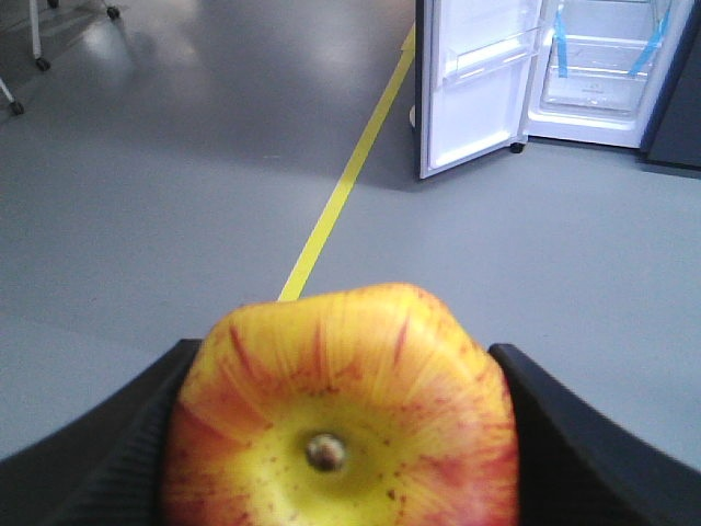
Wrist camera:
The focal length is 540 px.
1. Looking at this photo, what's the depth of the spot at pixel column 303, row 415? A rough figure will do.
0.1 m.
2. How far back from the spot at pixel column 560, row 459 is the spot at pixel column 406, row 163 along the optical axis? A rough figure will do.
1.8 m.
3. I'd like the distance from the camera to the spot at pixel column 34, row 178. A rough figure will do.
2.0 m.
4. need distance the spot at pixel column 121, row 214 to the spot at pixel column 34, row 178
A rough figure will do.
0.5 m.
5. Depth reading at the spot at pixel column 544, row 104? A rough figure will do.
1.8 m.
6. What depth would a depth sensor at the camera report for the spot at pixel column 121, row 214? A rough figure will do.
1.8 m.
